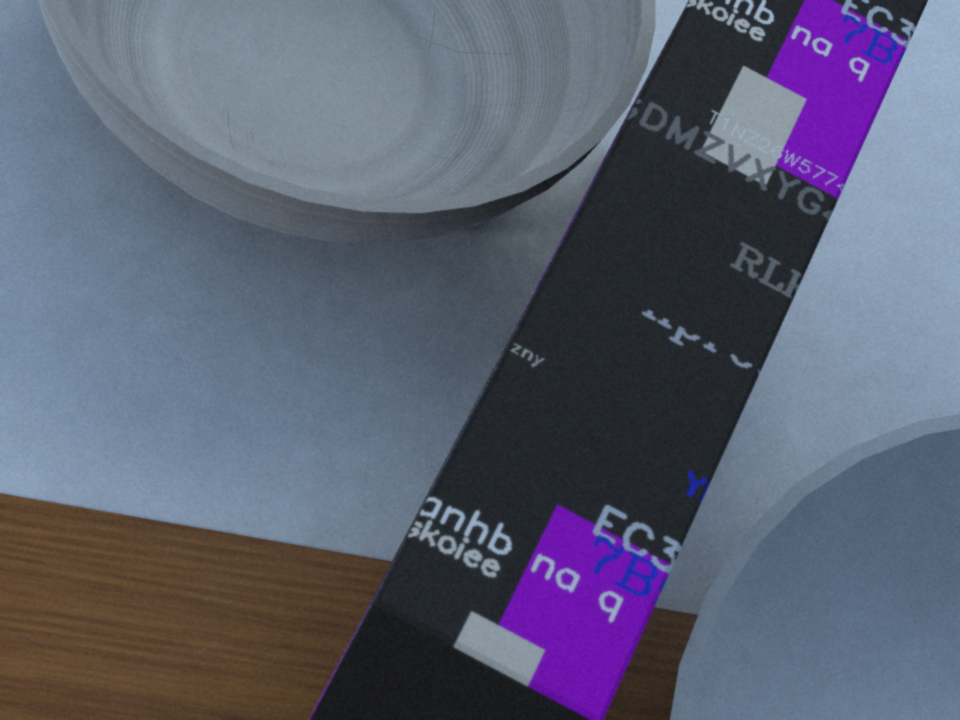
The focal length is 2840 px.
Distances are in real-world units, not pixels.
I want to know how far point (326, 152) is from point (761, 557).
~13.0 centimeters

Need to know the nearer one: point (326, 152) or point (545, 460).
Point (545, 460)

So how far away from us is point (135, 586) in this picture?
~52.1 centimeters

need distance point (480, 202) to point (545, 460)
~9.7 centimeters

